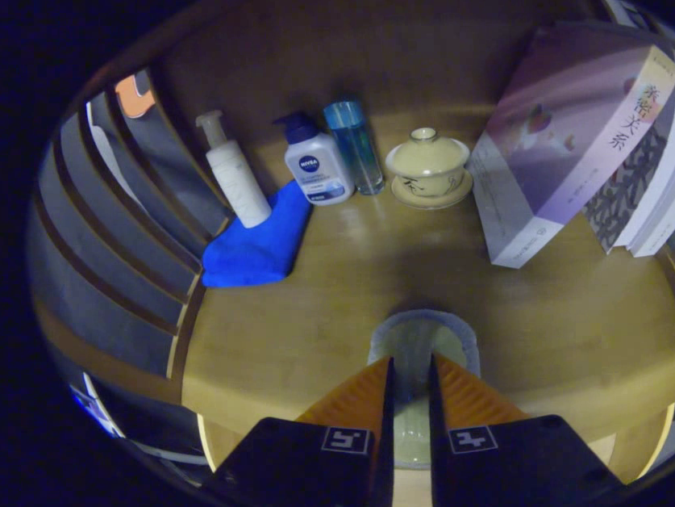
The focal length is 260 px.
[INFO] distance camera to the bench near (311,316): 8.9 inches
[INFO] the spot at pixel (210,298) distance from viewpoint: 11.6 inches
[INFO] distant one of the spot at pixel (354,408), the spot at pixel (280,146): The spot at pixel (280,146)
[INFO] d(the bench near (311,316), the spot at pixel (280,146)): 9.1 inches
[INFO] farther object (the spot at pixel (301,142) | the spot at pixel (603,356)): The spot at pixel (301,142)
[INFO] camera range to the spot at pixel (449,371): 4.1 inches
[INFO] depth of the spot at pixel (310,216): 12.7 inches
